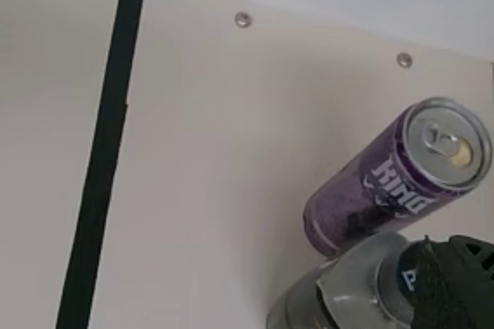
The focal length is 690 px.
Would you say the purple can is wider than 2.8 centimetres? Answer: Yep
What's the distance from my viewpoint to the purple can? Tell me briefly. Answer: The purple can sits about 36.3 centimetres away.
